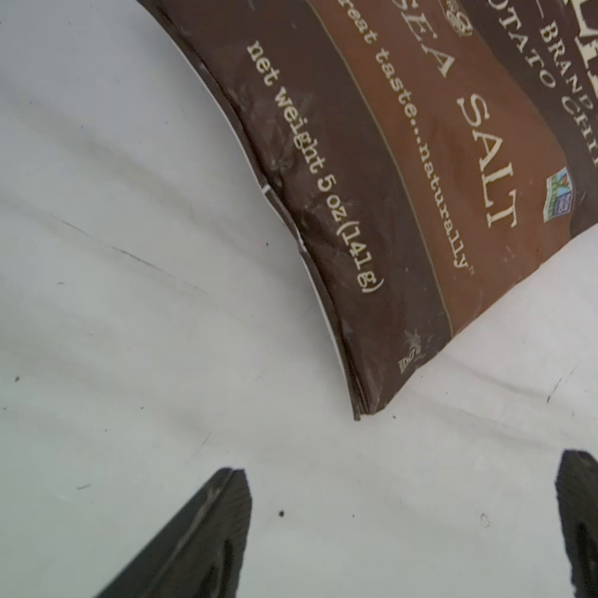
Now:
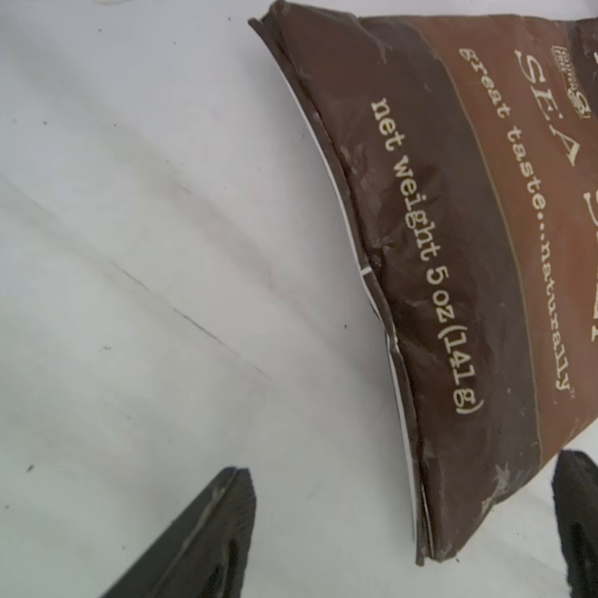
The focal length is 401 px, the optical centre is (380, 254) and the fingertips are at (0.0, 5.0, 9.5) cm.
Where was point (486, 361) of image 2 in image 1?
[380, 248]
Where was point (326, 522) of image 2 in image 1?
[274, 398]
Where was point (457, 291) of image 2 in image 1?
[346, 193]
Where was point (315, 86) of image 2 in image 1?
[197, 41]
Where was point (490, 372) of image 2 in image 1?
[386, 256]
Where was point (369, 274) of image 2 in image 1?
[269, 191]
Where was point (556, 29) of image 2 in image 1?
out of view
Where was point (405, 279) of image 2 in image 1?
[302, 192]
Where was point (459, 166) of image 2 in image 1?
[332, 89]
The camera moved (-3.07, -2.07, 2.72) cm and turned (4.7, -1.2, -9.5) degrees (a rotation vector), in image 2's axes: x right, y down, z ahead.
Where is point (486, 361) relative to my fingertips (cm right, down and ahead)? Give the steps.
Same point in image 1: (380, 248)
Lens distortion: small
With the camera's turn undone = (380, 248) rotated by (-4.7, 1.2, 9.5) degrees = (387, 282)
Disparity in x = 387 − 486 = -99 px
Pixels from centre = 387 − 380 = 7 px
Depth = (focal length × move right − pixels from centre × move ahead) ÷ disparity = (401 × (-3.07) − 7 × 2.72) ÷ (-99) = (-1231.07 − 19.04) ÷ (-99) = -1250.11 ÷ (-99) = 12.6 cm
Right of the camera ≈ 3.3 cm
Down from the camera ≈ 3.2 cm
Offset = (right, down, depth) − fingertips = (3.3, 3.2, 12.6) − (0.0, 5.0, 9.5) = (3.3, -1.8, 3.1) cm
Between the fingers? no
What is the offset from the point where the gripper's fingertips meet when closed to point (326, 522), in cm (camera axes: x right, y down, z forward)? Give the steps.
Same point in image 1: (274, 398)
Lens distortion: small
With the camera's turn undone = (274, 398) rotated by (-4.7, 1.2, 9.5) degrees = (254, 416)
Disparity in y = 416 − 522 = -106 px
Pixels from centre = 416 − 254 = 162 px
Depth = (focal length × move down − pixels from centre × move ahead) ÷ disparity = (401 × (-2.07) − 162 × 2.72) ÷ (-106) = (-830.07 − 440.64) ÷ (-106) = -1270.71 ÷ (-106) = 12.0 cm
Right of the camera ≈ -1.7 cm
Down from the camera ≈ 7.5 cm
Offset = (right, down, depth) − fingertips = (-1.7, 7.5, 12.0) − (0.0, 5.0, 9.5) = (-1.7, 2.5, 2.5) cm
Between the fingers? no
